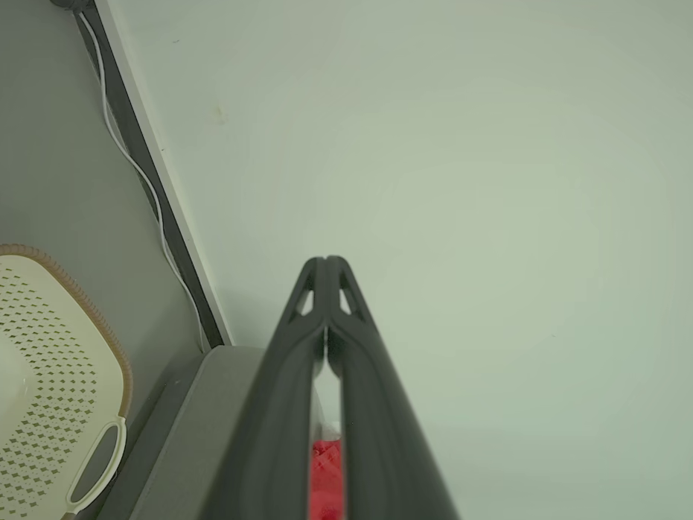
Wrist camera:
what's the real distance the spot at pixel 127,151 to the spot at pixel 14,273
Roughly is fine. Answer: 353mm
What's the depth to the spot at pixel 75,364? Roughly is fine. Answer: 426mm
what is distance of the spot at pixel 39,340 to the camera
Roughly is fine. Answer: 407mm
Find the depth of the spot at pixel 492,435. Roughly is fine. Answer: 1052mm
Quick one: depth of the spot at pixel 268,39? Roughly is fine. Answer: 498mm
